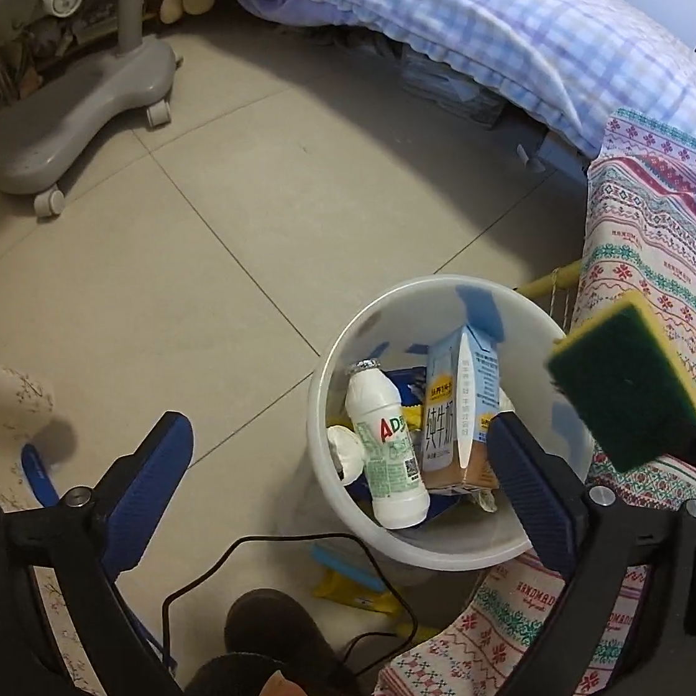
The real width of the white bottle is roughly 1.2 inches.
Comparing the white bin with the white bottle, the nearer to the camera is the white bottle.
